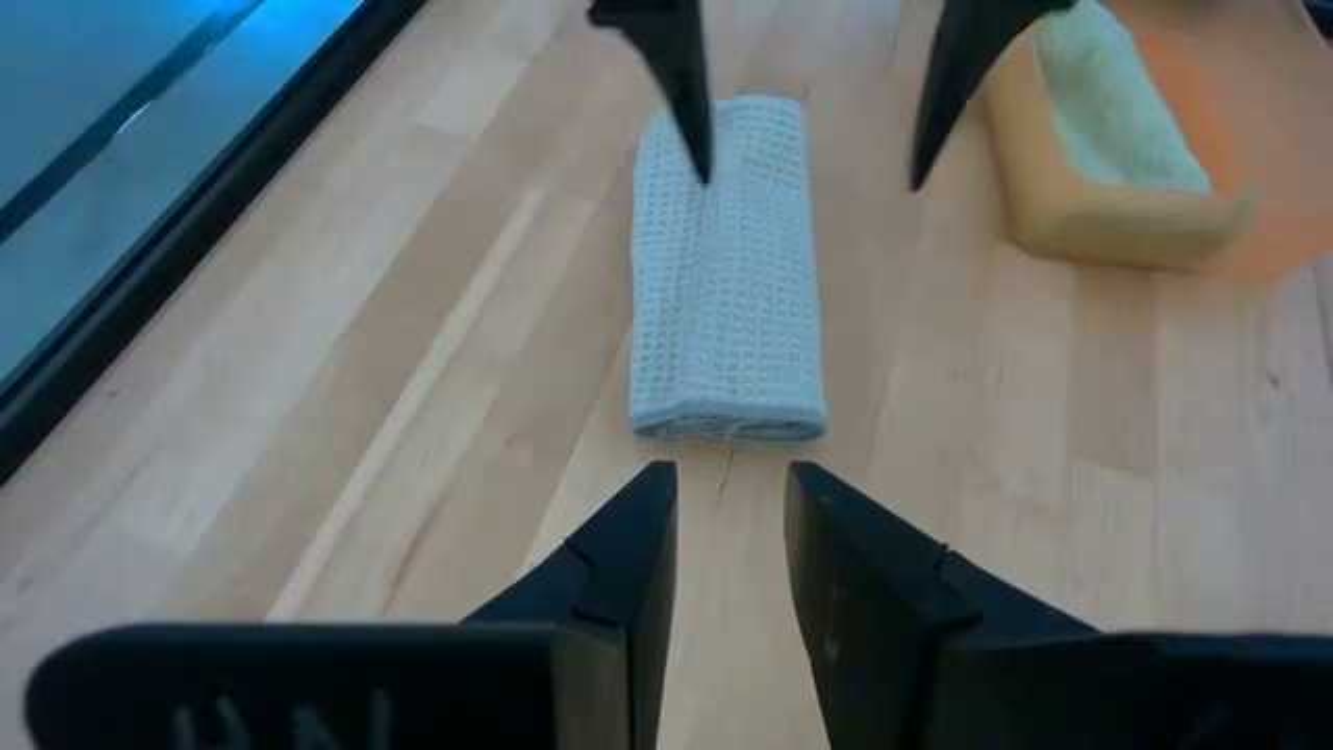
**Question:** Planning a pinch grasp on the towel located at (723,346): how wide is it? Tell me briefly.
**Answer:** Looks like 9.9 centimetres.

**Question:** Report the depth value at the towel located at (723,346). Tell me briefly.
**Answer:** The camera is 33.4 centimetres from the towel located at (723,346).

